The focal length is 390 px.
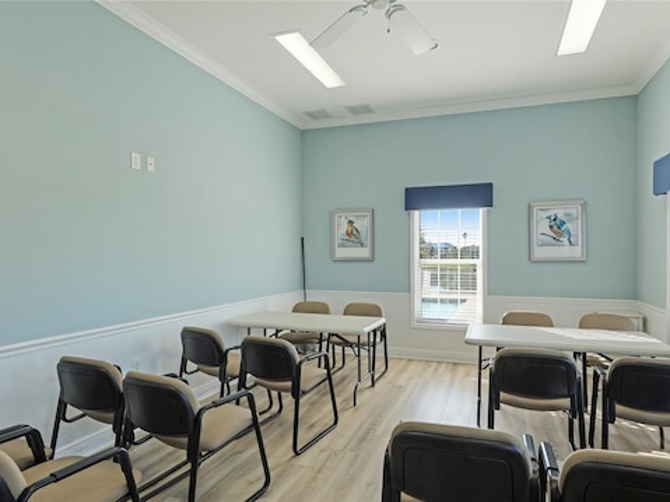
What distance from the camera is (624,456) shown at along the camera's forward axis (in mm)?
1081

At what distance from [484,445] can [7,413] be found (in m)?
2.75

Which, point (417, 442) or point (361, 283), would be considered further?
point (361, 283)

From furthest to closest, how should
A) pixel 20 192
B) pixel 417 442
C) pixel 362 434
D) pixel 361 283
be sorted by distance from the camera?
pixel 361 283 > pixel 362 434 > pixel 20 192 > pixel 417 442

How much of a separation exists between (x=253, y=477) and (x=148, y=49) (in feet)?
11.2

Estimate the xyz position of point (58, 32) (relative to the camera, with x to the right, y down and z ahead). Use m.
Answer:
(-1.82, -1.45, 2.77)

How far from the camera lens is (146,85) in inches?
134

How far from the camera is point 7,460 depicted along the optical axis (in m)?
1.37

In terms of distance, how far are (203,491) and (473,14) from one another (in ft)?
12.7

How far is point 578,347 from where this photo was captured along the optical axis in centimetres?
277

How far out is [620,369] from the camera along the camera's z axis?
2096mm

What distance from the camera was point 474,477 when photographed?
4.28ft

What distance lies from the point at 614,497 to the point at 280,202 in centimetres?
473

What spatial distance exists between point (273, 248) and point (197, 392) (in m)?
1.92

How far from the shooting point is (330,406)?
146 inches

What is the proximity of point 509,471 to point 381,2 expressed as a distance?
9.71ft

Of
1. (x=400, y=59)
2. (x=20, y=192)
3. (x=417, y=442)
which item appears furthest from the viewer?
(x=400, y=59)

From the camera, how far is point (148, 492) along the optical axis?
2.41 meters

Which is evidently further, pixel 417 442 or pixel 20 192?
pixel 20 192

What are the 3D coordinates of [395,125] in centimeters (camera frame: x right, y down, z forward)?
(85, -173, 531)

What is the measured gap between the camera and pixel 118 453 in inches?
65.9

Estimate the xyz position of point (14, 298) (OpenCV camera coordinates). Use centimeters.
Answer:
(-191, 29, 254)
